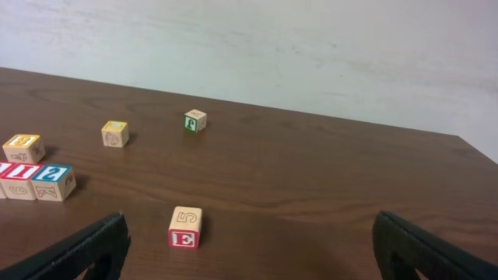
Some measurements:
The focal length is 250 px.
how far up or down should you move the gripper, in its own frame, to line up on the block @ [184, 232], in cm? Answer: Down 12.1 cm.
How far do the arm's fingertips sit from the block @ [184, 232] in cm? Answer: 18.2 cm.
